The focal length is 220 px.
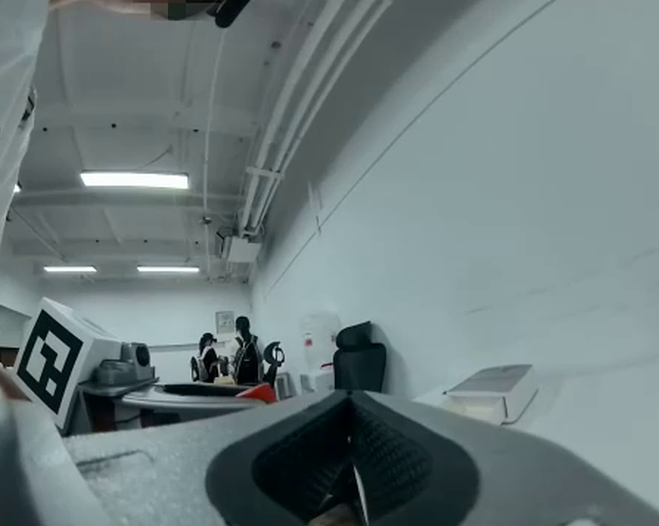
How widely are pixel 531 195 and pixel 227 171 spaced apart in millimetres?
3426

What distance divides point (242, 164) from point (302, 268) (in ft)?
6.033

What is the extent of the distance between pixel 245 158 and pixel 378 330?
2.856 meters

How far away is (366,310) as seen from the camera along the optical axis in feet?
4.671

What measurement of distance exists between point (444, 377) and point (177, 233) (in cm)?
451.1

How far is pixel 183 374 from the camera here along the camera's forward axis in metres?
3.945

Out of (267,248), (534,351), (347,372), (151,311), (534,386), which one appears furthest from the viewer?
(151,311)

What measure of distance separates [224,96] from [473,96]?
7.930ft

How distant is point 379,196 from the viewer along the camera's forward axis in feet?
4.492

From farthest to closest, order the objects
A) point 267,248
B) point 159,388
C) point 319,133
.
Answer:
1. point 267,248
2. point 319,133
3. point 159,388

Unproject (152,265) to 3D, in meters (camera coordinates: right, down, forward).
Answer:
(-3.392, 0.012, 3.732)

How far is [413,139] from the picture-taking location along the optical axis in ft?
3.713

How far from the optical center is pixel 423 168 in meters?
1.070

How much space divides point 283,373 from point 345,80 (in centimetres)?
352.6

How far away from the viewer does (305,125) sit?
5.493 feet

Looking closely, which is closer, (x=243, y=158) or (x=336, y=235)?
(x=336, y=235)

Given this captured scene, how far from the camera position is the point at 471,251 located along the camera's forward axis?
82.9 centimetres

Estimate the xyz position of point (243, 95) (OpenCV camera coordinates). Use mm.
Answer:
(-957, -1830, 2081)

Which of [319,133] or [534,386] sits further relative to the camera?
[319,133]

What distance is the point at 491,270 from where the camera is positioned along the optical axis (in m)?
0.744

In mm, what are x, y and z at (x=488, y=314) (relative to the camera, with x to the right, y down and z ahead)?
(628, 200, 737)

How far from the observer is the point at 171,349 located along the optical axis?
404.1 centimetres

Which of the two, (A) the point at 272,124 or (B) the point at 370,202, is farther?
(A) the point at 272,124
